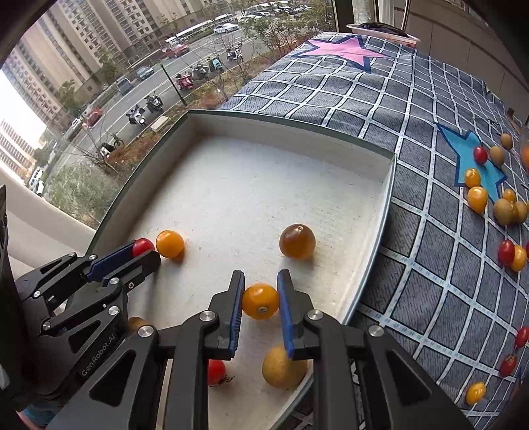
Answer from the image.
farther from lens, the orange tomato at column 261, row 301 or the checked cloth = The checked cloth.
the brownish tomato at column 297, row 244 real width = 23 millimetres.
closer: the tan fruit or the brownish tomato at column 297, row 244 = The tan fruit.
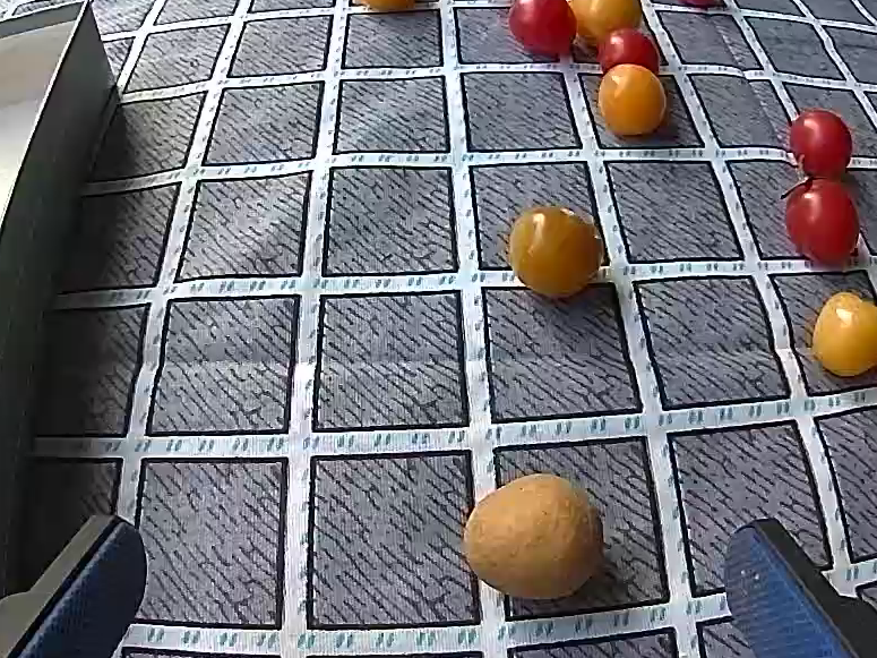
the brown fruit real width = 26 millimetres.
